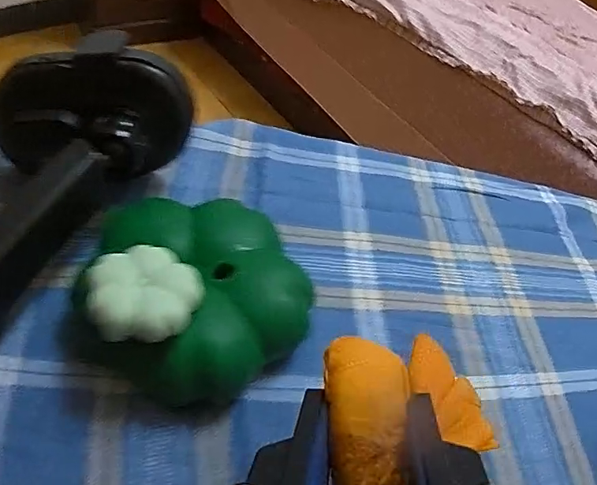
1. I'm trying to tell which is farther from the camera, pixel (65, 331) or pixel (525, 99). Answer in a sentence.
Pixel (525, 99) lies farther out.
2. What's the distance to pixel (305, 318) from the camera position? Tell me briefly.
18.3 centimetres from the camera.
3. Based on this photo, what's the distance between pixel (13, 166) and pixel (65, 331)? Answer in a sentence.
It's about 11.7 centimetres.
4. Which has the larger depth value, pixel (13, 166) or pixel (567, 83)? Answer in a sentence.
The farther one is pixel (567, 83).
